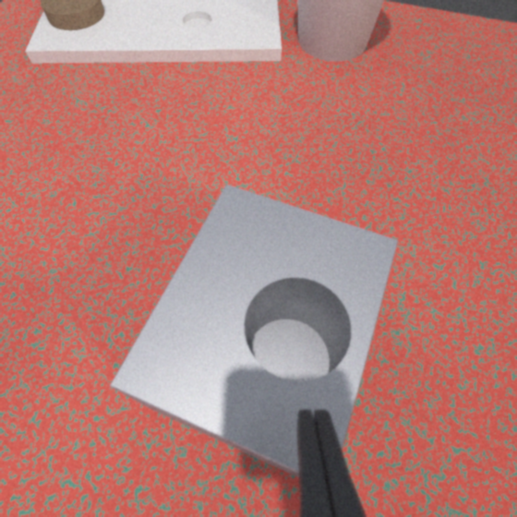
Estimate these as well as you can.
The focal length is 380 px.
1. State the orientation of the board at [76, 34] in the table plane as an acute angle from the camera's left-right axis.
1 degree.
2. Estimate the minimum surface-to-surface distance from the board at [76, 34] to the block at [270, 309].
17.3 cm.
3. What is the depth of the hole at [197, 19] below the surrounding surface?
0.6 cm.
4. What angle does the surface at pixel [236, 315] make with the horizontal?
0 degrees.
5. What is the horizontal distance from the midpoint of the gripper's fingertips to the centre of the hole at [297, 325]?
3.4 cm.
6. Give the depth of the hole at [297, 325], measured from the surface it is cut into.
4.7 cm.
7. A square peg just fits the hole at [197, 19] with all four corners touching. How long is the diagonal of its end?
2.5 cm.
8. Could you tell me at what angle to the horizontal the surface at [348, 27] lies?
83 degrees.
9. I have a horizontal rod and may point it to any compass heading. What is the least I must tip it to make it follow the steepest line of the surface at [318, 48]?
83 degrees.
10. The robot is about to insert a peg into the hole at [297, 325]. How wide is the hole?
3.9 cm.
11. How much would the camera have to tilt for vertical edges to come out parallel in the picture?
61 degrees.
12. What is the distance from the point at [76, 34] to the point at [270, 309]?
28.3 cm.
